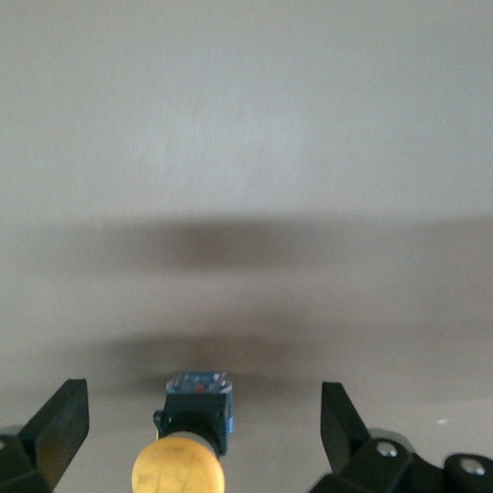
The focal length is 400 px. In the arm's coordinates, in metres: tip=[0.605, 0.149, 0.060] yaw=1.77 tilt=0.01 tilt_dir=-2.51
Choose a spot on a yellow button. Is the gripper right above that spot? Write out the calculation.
Yellow button: pixel (174, 464)
Going straight down, the gripper lands at: (215, 337)
Offset right in the picture ~ -0.013 m
Offset up in the picture ~ -0.025 m
Picture right, in the arm's axes = (cos(yaw), sin(yaw)) = (cos(1.77), sin(1.77)) = (-0.198, 0.980)
Picture up, in the arm's axes = (-sin(yaw), cos(yaw)) = (-0.980, -0.198)
Move = offset right * picture right + offset up * picture up = -0.013 * (-0.198, 0.980) + (-0.025) * (-0.980, -0.198) = (0.027, -0.008) m
Goal = tip + move = (0.605, 0.149) + (0.027, -0.008) = (0.632, 0.141) m
Length of the move = sqrt(0.027**2 + (-0.008)**2) = 0.028 m
Lined up (within 0.02 m)? 0.028 >= 0.02, so no
